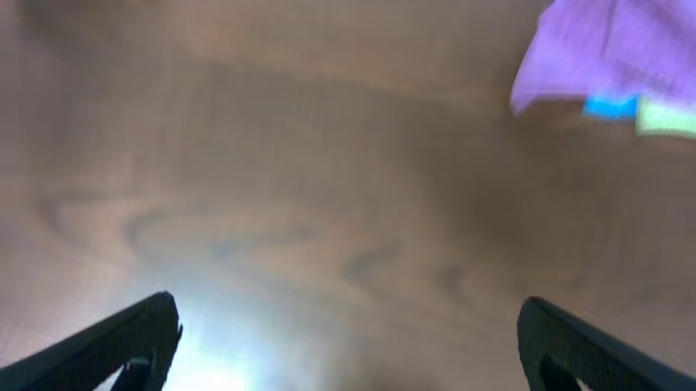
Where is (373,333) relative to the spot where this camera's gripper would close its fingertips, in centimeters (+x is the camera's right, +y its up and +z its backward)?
(2.8, -10.1, -24.7)

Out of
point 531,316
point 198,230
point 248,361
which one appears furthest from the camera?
point 198,230

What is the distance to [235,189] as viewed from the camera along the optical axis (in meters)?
0.381

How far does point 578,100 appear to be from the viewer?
41.1 cm

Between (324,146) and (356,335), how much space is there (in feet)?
0.658

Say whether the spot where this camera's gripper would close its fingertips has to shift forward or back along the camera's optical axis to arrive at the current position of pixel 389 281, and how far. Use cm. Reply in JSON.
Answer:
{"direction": "forward", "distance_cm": 26.1}

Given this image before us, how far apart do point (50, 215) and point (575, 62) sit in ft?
1.982

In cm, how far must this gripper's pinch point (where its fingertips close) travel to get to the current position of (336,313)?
26.6

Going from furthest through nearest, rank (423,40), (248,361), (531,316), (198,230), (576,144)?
(423,40) > (576,144) > (198,230) > (248,361) > (531,316)

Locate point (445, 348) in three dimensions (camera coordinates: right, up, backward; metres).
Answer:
(0.097, -0.149, -0.339)

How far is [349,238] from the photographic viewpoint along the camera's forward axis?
367 millimetres

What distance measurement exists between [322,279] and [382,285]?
0.060 metres

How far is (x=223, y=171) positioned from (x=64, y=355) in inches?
13.40

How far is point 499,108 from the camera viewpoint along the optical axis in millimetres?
408

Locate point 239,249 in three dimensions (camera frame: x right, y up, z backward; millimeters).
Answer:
(-108, -57, -364)

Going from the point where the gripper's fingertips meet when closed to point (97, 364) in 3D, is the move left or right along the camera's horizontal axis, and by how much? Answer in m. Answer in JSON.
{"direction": "left", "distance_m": 0.046}

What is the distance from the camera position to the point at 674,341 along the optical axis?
1.120 ft

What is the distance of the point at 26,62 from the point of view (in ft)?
1.384

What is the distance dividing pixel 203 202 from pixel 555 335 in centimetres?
35.9

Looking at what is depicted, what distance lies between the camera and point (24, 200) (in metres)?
0.376

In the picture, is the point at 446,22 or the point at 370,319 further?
the point at 446,22

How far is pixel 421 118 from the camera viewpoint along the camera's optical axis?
40.4 cm

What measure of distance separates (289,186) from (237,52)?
0.601ft

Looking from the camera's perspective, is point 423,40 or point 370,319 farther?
point 423,40

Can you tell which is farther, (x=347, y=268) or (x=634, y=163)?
(x=634, y=163)

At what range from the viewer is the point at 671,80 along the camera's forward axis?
1.202 feet

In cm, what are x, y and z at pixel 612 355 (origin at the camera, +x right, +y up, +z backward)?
(4.8, -2.9, -6.3)
